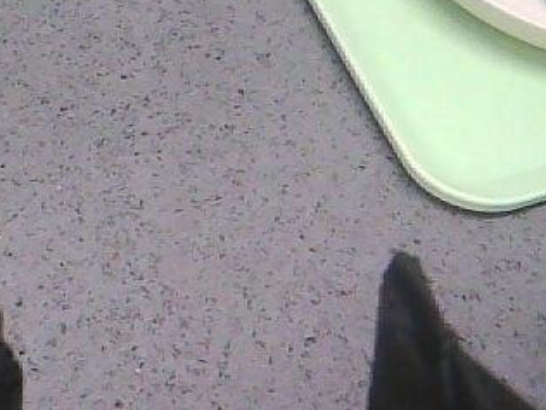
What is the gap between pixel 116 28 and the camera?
0.387 m

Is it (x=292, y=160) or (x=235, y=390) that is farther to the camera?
(x=292, y=160)

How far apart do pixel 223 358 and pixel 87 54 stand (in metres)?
0.158

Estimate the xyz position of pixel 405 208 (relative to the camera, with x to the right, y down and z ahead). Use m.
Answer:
(0.053, 0.001, 0.345)

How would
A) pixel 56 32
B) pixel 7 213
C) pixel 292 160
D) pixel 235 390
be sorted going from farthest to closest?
1. pixel 56 32
2. pixel 292 160
3. pixel 7 213
4. pixel 235 390

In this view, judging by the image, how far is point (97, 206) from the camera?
0.333 metres

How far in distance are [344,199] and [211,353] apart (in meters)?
0.086

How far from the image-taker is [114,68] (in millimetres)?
374

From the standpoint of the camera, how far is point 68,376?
0.294 metres

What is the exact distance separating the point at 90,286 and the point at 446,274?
135mm

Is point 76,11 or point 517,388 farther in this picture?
point 76,11

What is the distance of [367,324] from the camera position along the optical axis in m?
0.315

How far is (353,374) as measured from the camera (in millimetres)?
304

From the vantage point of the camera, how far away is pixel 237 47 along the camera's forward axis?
38.7cm

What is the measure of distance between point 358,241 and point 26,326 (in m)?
0.130

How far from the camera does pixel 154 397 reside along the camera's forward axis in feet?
0.961

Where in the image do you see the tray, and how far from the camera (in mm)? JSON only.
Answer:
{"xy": [470, 115], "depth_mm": 373}

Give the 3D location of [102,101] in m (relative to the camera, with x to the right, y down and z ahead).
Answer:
(-0.074, -0.045, 0.363)
